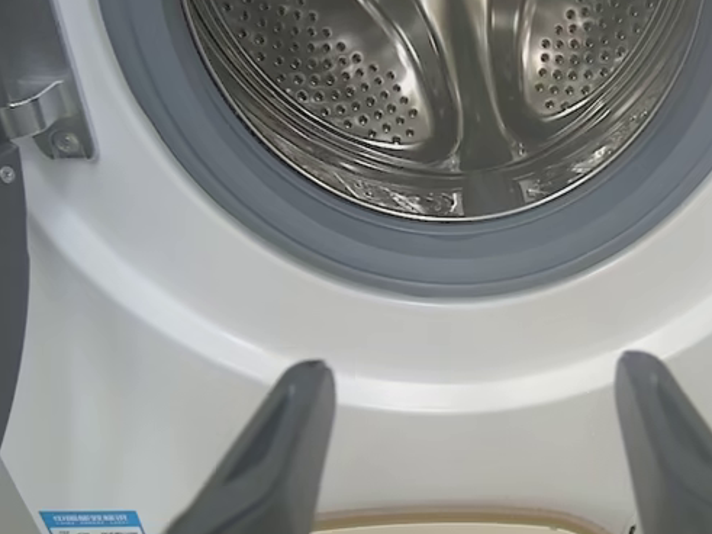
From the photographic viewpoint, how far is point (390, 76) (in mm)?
404

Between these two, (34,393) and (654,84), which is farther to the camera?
(34,393)

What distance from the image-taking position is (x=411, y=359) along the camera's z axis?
44.7cm

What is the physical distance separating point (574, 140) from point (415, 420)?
0.657 ft

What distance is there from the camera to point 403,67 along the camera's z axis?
0.404 meters

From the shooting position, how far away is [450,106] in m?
0.407

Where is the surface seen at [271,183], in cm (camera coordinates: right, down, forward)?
(-4.3, -4.4, 38.6)

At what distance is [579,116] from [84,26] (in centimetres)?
24.9

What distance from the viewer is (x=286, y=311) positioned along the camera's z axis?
42.9 centimetres

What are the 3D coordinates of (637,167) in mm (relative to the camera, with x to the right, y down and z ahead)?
(154, -55, 374)

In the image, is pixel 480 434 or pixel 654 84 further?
pixel 480 434

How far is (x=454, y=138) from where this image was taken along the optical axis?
409 mm

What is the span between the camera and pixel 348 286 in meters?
0.418

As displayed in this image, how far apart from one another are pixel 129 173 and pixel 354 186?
114 millimetres

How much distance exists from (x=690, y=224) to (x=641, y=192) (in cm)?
4.0

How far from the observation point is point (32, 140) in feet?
1.197

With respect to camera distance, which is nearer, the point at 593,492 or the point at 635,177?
the point at 635,177

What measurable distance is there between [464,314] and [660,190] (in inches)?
5.36

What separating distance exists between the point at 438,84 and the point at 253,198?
0.122 m

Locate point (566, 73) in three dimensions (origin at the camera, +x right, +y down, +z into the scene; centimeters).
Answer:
(11.6, -10.8, 38.1)

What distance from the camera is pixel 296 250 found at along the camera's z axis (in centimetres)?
40.2
